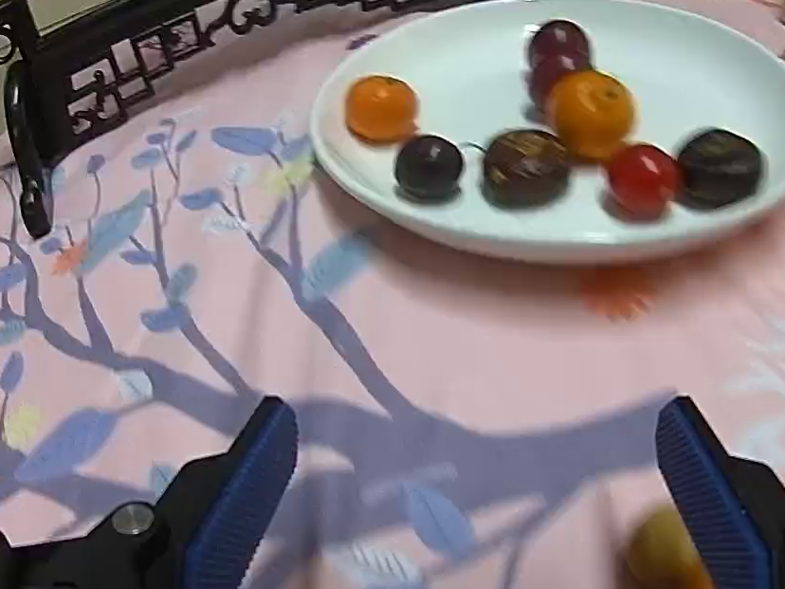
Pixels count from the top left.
If you ran np.flipud on the photo, which side would the white plate at (692, 73) appear on, left or right? right
Which way, left or right, is the correct direction to pan the camera to centre the white plate at (692, 73)? right
